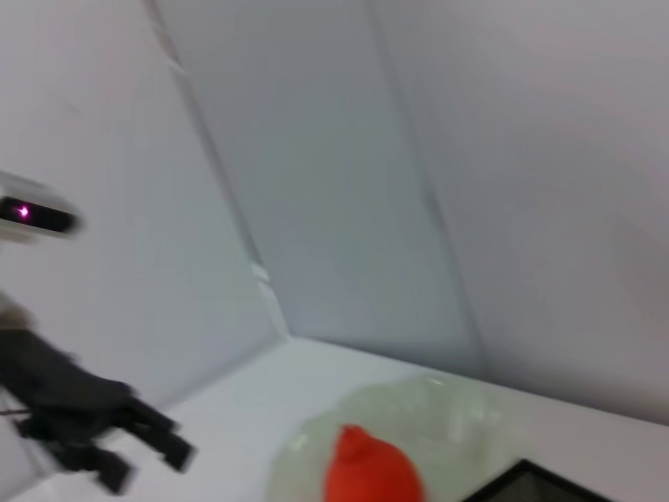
> I wonder if the plate at [460, 419] is further away from the camera than pixel [36, 47]. True or false?
False.
> What's the range from the camera to the orange at [371, 472]? Tell me briefly.
I'd estimate 19.5 inches.
> How do pixel [104, 223] and pixel [405, 386] compare, which is closer to the camera? Tell me briefly.
Pixel [405, 386] is closer to the camera.
> Pixel [544, 313] is how far from the camera? Tell me briefly.
Around 24.1 inches.
> From the camera, how far is pixel [632, 355]? Tell me briefly.
Approximately 21.8 inches.
> Depth reading at pixel [192, 440]? Tell me briefly.
Its depth is about 30.7 inches.
> Please report the distance between the lens and pixel [256, 390]. Tell me briefly.
Roughly 34.0 inches.
> how far is it the orange at [371, 472] to pixel [104, 223]
Tell me briefly.
Around 22.8 inches, point to point.
